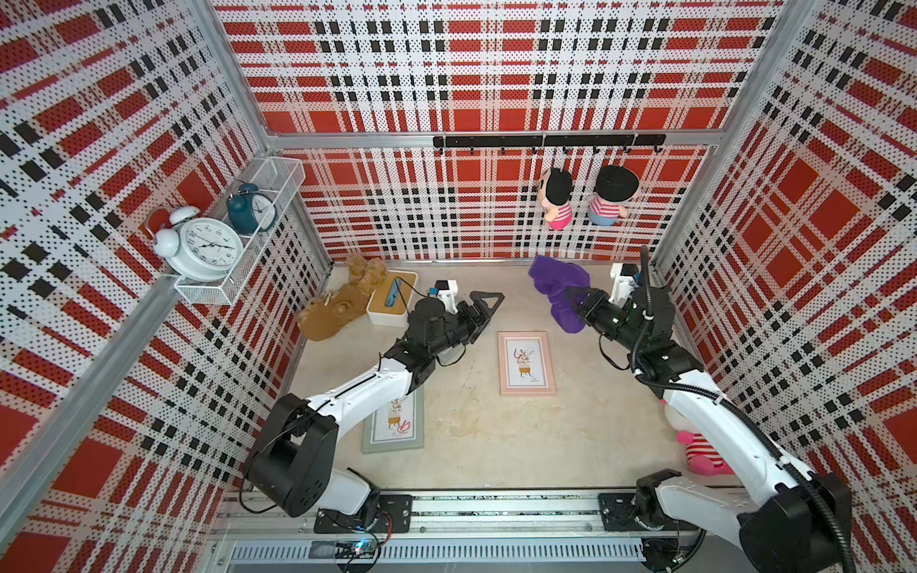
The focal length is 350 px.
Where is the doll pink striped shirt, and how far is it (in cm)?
(554, 185), 96.9 cm
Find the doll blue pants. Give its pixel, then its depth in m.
(595, 218), 1.025 m
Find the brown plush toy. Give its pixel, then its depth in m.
(326, 314), 0.982 m
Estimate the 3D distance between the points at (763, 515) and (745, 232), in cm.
71.4
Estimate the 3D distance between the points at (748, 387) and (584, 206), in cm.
66.5
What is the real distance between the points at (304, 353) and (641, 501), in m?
0.920
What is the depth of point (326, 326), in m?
1.010
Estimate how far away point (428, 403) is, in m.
0.914
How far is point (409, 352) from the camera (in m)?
0.658
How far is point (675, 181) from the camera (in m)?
1.043
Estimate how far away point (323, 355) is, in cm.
102.2
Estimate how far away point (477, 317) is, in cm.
71.8
